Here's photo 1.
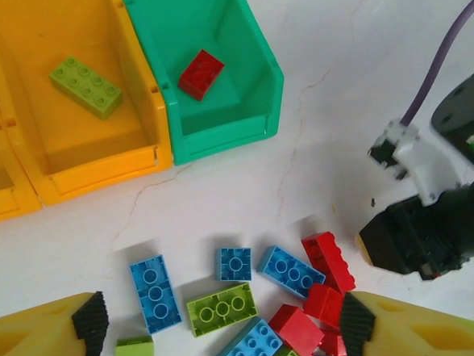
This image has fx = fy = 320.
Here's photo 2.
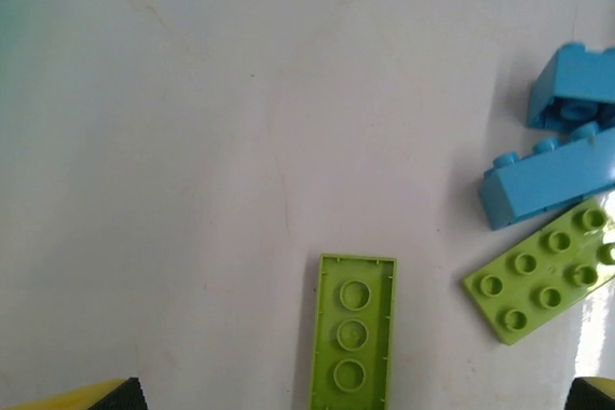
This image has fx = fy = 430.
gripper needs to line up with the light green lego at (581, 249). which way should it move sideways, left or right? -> right
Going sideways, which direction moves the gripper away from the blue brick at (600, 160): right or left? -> left
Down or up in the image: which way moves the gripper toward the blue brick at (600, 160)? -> up
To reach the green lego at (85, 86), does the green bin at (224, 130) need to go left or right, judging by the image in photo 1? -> left
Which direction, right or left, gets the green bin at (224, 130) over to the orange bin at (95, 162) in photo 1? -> left
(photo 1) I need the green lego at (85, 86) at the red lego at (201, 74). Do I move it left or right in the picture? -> right
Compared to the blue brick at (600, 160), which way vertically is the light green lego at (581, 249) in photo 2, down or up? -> down
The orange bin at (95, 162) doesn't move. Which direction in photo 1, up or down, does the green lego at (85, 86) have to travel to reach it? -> down
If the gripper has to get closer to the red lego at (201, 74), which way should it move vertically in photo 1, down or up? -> up
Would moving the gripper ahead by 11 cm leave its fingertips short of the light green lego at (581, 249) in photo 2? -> nope
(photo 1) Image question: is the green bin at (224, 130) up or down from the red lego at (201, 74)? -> down
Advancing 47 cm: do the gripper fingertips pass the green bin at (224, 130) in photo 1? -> yep
